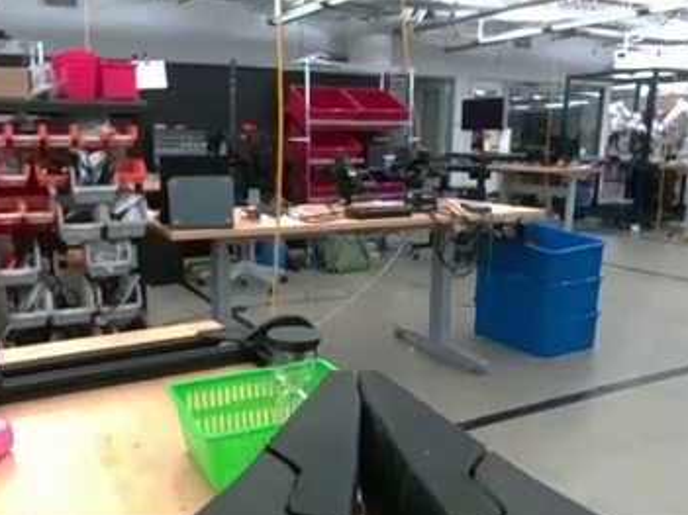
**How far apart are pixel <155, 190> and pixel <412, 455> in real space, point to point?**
239.8 cm

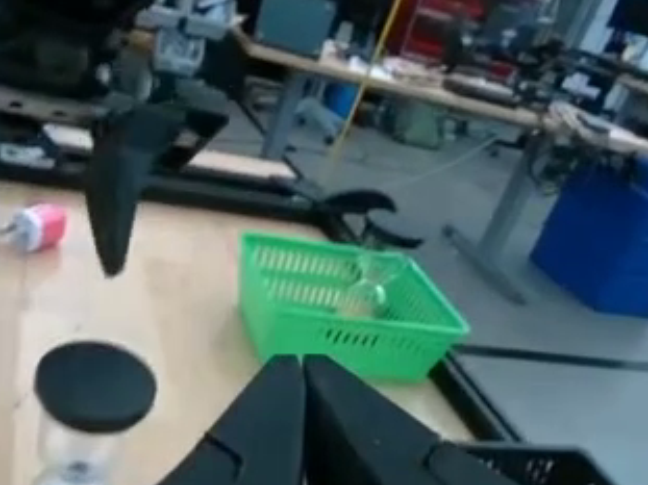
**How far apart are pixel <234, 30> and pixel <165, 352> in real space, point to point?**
190.3 cm

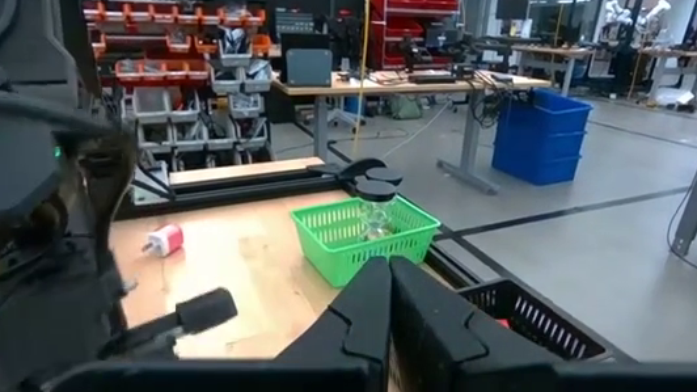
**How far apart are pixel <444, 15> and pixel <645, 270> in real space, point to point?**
346.4 cm

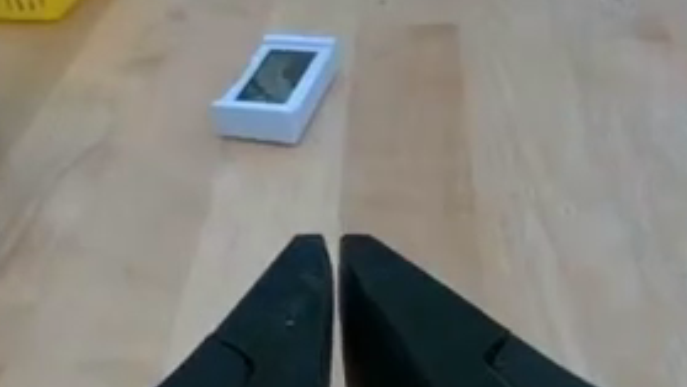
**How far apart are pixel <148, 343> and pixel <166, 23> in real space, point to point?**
22.1 cm

